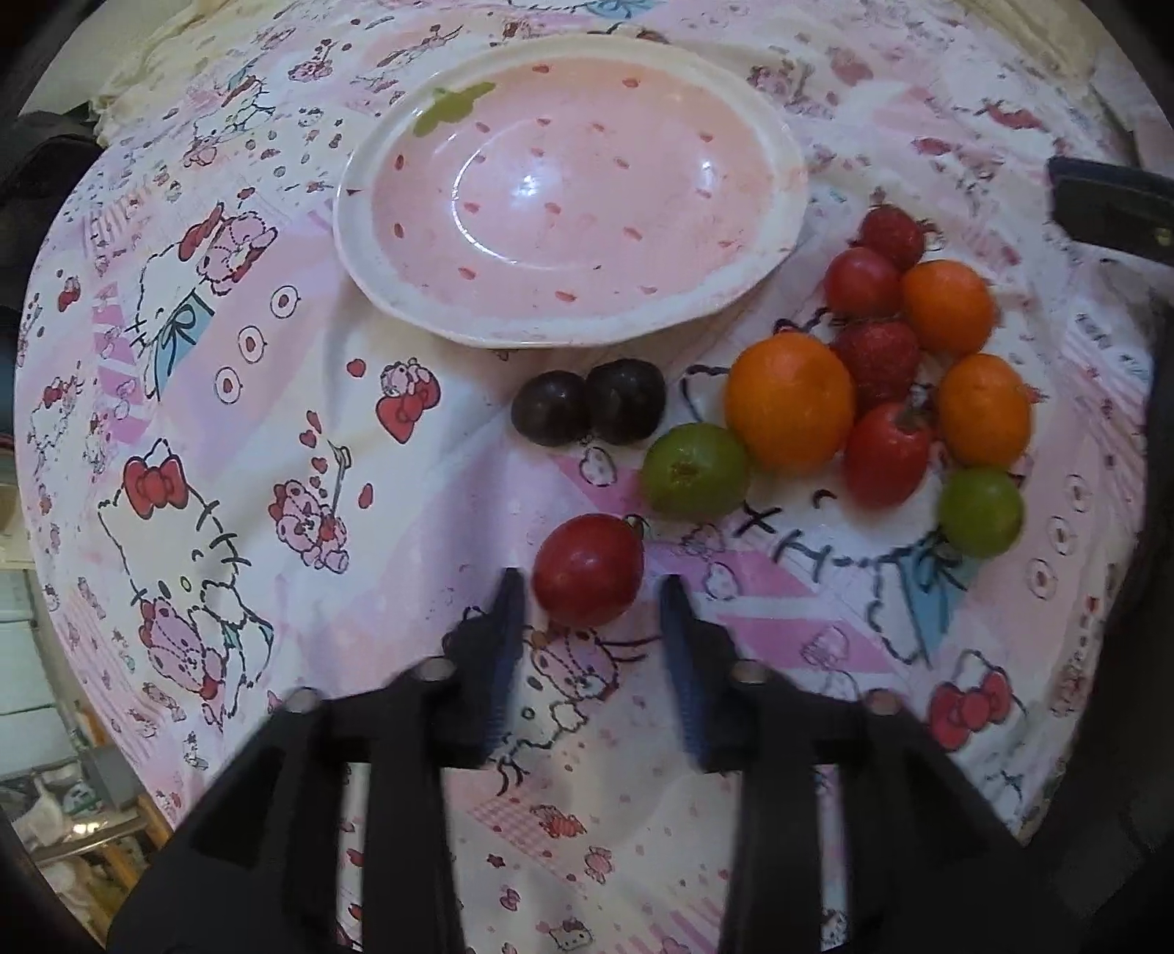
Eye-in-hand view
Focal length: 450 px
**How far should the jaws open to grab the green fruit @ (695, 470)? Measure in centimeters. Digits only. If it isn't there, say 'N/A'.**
3.2

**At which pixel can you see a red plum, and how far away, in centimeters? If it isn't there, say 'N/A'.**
(587, 569), 10.7 centimeters

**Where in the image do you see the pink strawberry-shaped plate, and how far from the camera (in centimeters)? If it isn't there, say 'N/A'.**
(382, 249), 14.7 centimeters

